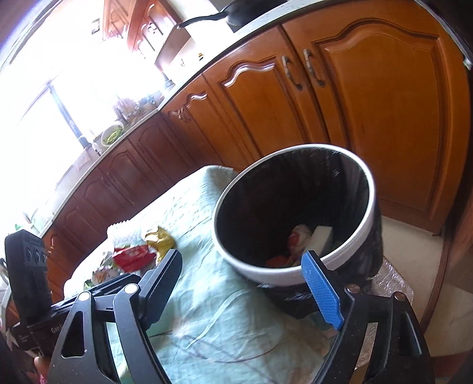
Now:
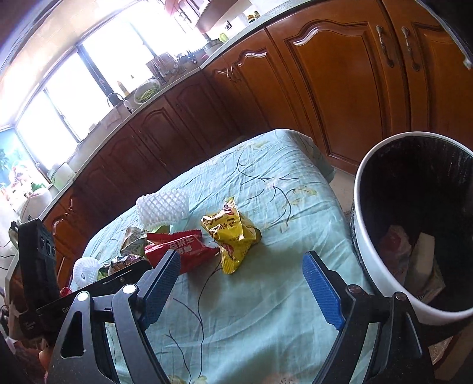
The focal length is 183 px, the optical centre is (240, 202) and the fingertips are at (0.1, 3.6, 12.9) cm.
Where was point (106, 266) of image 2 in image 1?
[91, 278]
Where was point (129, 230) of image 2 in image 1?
[104, 252]
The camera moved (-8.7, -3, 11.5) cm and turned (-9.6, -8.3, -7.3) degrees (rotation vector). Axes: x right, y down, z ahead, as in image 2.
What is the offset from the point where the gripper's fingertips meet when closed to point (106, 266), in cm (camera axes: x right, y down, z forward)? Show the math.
In image 1: (91, 278)
Lens distortion: too large to triangulate
Estimated depth: about 22.9 cm
Right of the camera: about -22.2 cm
Down from the camera: about 10.5 cm
Offset = (right, down, depth) - fingertips = (-22.2, 10.5, 22.9) - (0.1, 3.6, 12.9) = (-22.3, 6.9, 10.0) cm
Would the fingertips close on that exact spot? no
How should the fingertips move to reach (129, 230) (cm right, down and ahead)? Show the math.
In image 1: (104, 252)
Lens distortion: too large to triangulate
Estimated depth: about 28.9 cm
Right of the camera: about -20.5 cm
Down from the camera: about 5.1 cm
Offset = (right, down, depth) - fingertips = (-20.5, 5.1, 28.9) - (0.1, 3.6, 12.9) = (-20.6, 1.5, 16.0) cm
Would the fingertips close on that exact spot? no
